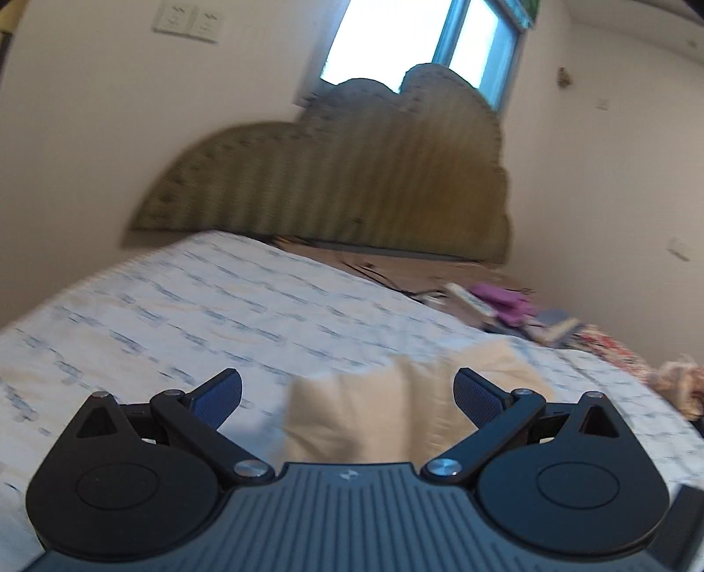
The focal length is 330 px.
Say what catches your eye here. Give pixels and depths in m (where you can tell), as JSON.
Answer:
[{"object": "garment", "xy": [374, 417]}, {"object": "bed sheet", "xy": [175, 308], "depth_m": 0.379}]

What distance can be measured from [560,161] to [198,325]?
232.6 centimetres

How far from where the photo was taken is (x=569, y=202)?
1746 millimetres

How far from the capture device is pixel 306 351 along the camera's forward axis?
41.1 centimetres

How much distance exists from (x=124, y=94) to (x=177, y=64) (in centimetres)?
14.5

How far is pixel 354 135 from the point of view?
36.25 inches

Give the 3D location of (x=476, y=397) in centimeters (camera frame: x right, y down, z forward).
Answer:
(4.8, 3.9, 11.0)

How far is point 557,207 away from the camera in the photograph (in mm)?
1805

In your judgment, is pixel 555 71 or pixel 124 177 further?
pixel 555 71

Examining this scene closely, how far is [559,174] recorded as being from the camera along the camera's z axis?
1.78 meters

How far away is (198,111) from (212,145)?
10.4cm

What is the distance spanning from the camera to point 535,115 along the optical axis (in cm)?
157.5

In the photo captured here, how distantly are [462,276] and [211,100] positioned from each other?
1108mm

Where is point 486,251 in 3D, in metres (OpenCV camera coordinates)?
(0.813, -0.229, 1.795)

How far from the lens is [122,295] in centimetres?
34.2

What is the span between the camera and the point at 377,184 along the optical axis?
1061 millimetres

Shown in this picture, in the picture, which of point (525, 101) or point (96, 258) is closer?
point (96, 258)

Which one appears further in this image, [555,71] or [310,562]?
[555,71]
